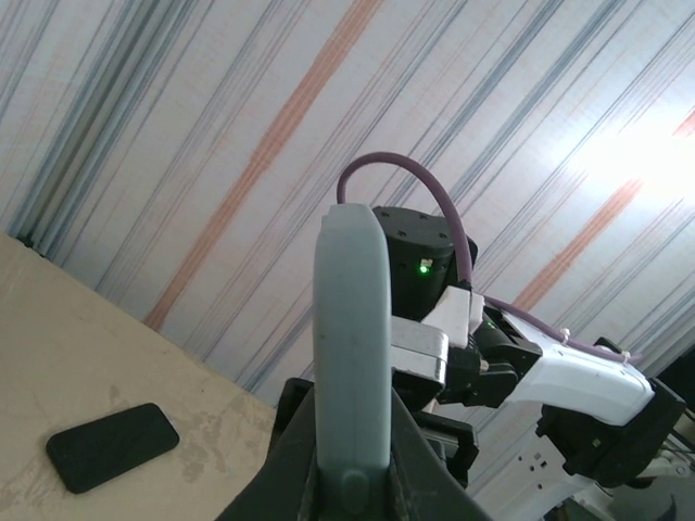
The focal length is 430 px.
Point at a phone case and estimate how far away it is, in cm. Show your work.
Location: (350, 315)
Edge pixels: (314, 360), (390, 360)
Apparent size = 390 - 314 = 76 px
Actual size: about 1.2 cm
Distance from the camera = focal length * actual size / apparent size = 430 * 1.2 / 76 = 6.8 cm
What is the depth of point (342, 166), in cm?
71.4
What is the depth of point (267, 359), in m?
0.815
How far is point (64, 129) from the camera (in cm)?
66.3
